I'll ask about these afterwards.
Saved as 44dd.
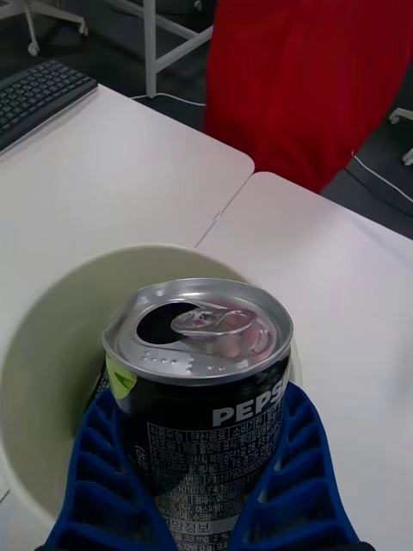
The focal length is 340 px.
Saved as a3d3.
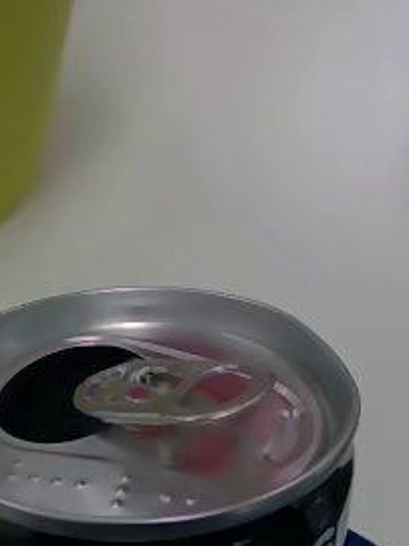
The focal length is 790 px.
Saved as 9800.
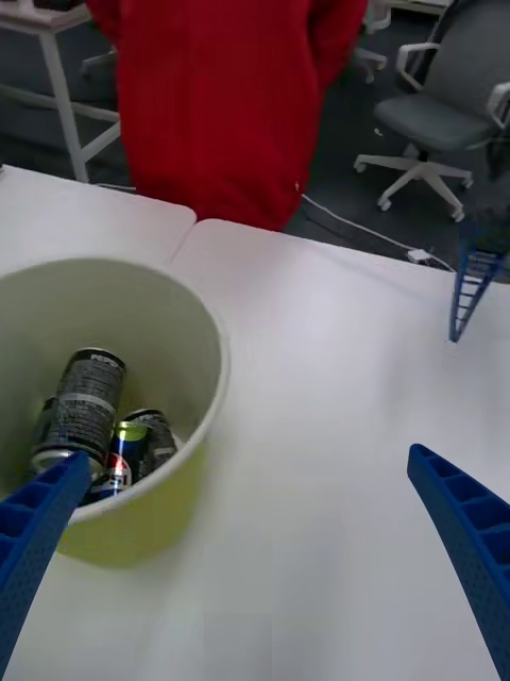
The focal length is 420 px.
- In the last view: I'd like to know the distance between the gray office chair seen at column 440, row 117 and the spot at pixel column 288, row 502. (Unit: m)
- 2.236 metres
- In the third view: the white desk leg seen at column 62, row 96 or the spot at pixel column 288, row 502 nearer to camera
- the spot at pixel column 288, row 502
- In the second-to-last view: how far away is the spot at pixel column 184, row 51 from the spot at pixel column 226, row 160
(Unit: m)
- 0.091 metres
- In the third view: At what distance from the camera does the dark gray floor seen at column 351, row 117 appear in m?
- 2.910 metres
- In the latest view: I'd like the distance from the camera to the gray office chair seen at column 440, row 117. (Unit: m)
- 2.047 metres
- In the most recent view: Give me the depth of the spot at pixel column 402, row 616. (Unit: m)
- 0.385 metres
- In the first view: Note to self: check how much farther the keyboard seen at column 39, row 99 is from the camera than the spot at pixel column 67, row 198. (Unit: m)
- 0.101 metres
